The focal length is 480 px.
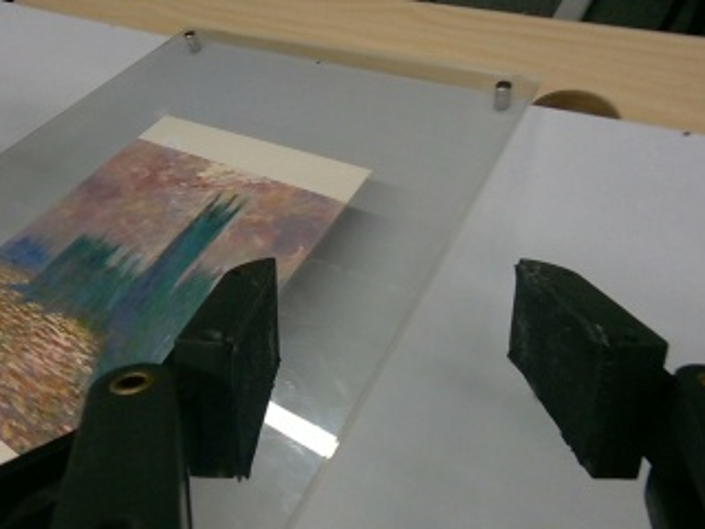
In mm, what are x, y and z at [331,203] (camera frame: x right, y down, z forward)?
(-9, -26, 203)

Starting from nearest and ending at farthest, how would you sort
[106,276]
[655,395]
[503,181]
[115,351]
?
[655,395] < [115,351] < [106,276] < [503,181]

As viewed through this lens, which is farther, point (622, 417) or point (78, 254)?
point (78, 254)

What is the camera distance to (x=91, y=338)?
0.174 m

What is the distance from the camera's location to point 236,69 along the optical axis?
311 mm

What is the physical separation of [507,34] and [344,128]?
0.136 metres

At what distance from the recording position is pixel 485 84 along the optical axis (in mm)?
288

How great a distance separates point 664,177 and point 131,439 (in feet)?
0.743

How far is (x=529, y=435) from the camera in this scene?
168 millimetres

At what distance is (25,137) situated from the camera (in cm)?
32.3

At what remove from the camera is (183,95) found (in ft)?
1.013

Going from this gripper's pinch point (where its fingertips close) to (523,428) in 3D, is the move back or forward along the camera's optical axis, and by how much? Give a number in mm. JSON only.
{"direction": "forward", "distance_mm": 57}

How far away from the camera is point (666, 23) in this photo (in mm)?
1030

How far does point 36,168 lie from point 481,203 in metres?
0.277

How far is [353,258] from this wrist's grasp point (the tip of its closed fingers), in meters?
0.107

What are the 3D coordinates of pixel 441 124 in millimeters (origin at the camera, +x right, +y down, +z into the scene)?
(46, -73, 249)

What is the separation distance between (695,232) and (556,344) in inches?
5.98

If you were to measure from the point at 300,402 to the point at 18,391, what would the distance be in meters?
0.099

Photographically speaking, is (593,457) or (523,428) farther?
(523,428)

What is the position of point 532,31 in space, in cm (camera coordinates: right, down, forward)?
(11.5, -14.9, 30.4)

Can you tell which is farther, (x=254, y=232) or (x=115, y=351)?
(x=254, y=232)

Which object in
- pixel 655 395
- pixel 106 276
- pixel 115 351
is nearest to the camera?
pixel 655 395

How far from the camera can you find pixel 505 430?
0.170 meters

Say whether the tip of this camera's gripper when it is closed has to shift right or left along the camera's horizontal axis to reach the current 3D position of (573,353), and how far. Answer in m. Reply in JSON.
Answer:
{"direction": "right", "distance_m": 0.026}

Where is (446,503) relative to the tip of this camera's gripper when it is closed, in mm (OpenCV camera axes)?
(22, 75, 50)

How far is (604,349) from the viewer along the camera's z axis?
0.069 meters

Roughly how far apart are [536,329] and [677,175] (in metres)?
0.165
